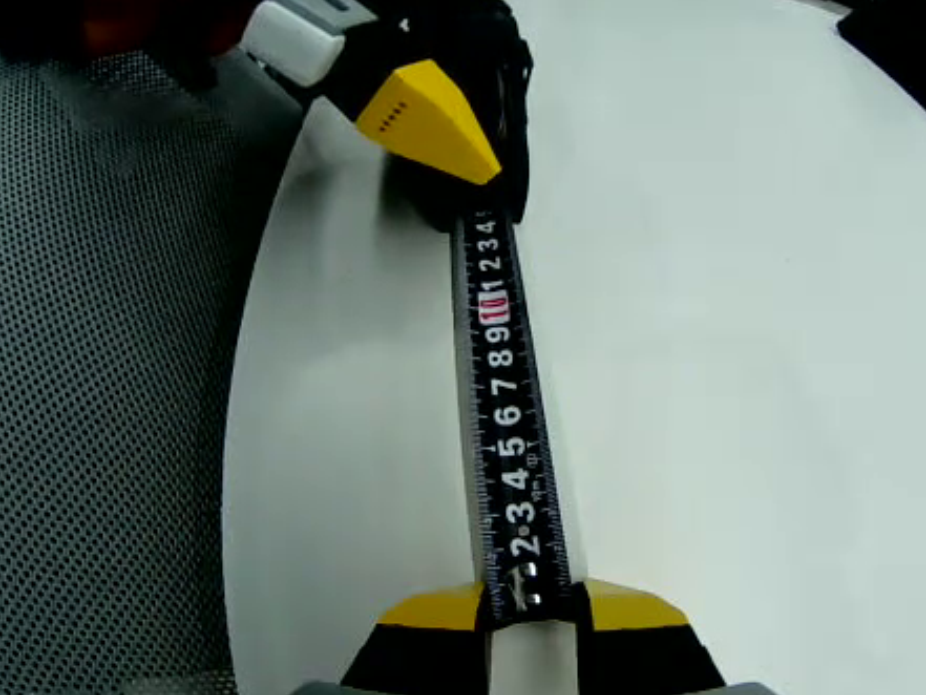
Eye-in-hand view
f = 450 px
Prompt: How wide is the black tape measure, for grasping purposes (centimeters)? Number only.
Response: 2.4

Prompt: Guess how far the black tape measure is from the lens. Answer in centimeters. Number only.
Response: 11.8

